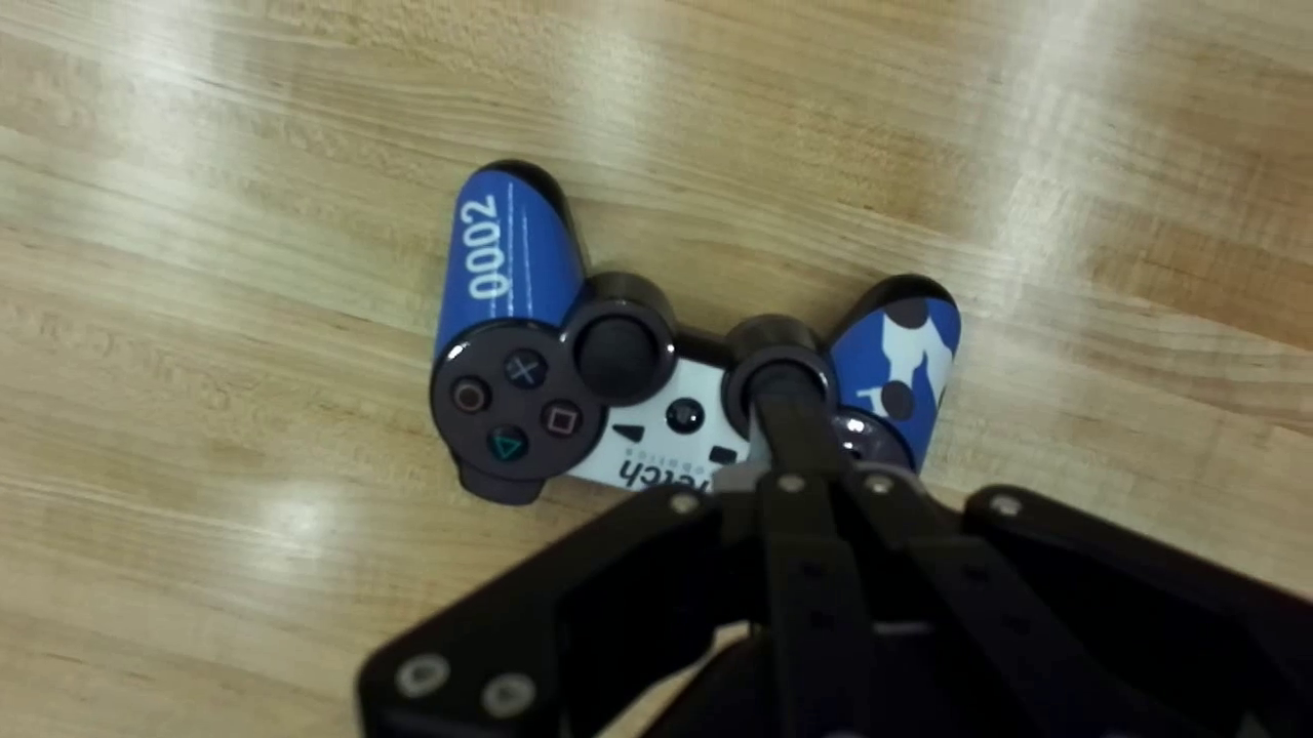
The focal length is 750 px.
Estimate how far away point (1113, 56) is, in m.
0.230
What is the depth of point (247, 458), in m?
0.252
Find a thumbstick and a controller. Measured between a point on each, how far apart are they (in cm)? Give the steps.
Thumbstick: at (618, 357), depth ≈ 19.8 cm
Controller: at (586, 391), depth ≈ 20.2 cm
Gap across the image ≈ 1.3 cm
Depth gap = 20.2 − 19.8 = 0.4 cm
Distance = √(gap across the image² + depth gap²) = √(1.3² + 0.4²) = 1.4 cm
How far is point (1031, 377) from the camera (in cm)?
25.1
